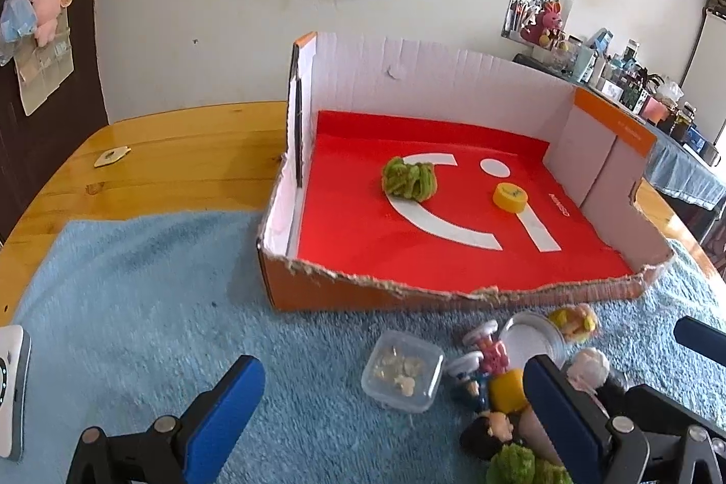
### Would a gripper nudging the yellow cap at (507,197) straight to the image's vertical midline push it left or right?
left

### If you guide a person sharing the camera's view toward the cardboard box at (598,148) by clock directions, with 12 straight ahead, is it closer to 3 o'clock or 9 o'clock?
3 o'clock

